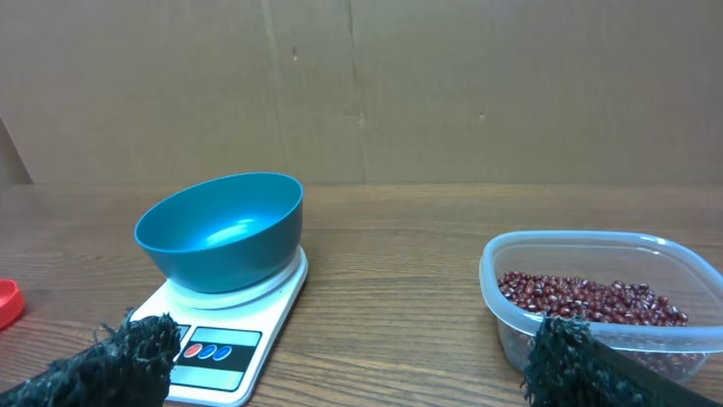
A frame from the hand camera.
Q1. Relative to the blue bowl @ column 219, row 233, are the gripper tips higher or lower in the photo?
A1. Lower.

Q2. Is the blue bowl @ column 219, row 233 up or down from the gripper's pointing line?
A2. down

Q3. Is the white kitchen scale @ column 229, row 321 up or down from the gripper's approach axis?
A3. down

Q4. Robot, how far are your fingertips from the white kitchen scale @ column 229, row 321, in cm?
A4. 28.0

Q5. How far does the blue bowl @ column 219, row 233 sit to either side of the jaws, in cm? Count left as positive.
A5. +16.9

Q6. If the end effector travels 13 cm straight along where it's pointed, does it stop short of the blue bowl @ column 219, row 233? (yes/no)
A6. Yes.

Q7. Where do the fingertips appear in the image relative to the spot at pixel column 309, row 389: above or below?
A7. Above.

